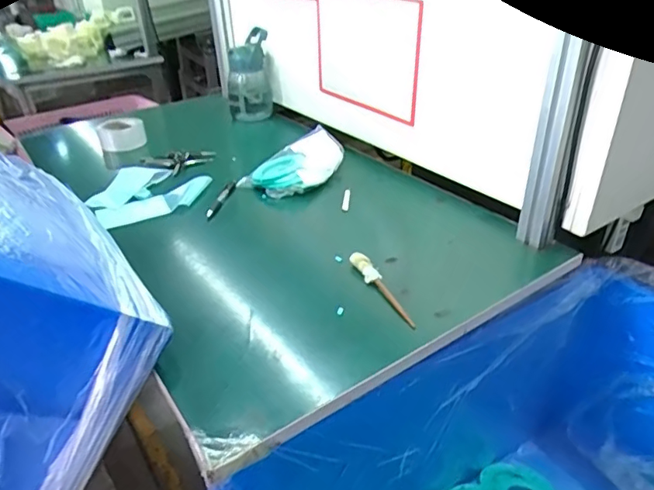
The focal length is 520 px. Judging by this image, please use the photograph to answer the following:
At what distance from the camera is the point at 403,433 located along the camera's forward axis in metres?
0.727

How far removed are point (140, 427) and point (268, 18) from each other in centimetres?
109.8

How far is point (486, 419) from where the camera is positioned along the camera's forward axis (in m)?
0.909

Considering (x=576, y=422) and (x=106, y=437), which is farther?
(x=576, y=422)

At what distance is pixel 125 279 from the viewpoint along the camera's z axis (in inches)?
23.64

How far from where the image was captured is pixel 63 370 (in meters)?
0.565

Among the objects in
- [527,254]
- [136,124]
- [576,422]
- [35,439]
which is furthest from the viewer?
[136,124]

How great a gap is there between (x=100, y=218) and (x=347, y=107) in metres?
0.694

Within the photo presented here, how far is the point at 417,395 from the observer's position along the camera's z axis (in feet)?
2.323

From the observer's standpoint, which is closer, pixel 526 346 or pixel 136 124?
pixel 526 346

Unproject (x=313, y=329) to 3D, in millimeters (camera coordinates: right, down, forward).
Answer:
(-18, 109, 674)

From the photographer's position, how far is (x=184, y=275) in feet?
2.478

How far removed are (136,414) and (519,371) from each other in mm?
984

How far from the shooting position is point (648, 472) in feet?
2.833

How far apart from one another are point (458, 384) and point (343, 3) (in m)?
0.829

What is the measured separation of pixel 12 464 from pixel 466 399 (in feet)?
1.960

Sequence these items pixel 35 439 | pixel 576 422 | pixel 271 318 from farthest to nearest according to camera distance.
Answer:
1. pixel 576 422
2. pixel 271 318
3. pixel 35 439

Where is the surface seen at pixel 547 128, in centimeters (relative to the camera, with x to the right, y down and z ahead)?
(30.3, -16.1, 71.5)

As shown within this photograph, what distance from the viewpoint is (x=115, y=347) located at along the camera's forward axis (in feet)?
1.836

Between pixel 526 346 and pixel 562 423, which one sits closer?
pixel 526 346

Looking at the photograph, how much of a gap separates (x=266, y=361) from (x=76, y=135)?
135.6cm

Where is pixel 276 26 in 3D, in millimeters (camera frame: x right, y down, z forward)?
(-128, -555, 1322)

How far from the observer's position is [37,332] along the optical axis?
0.528 metres
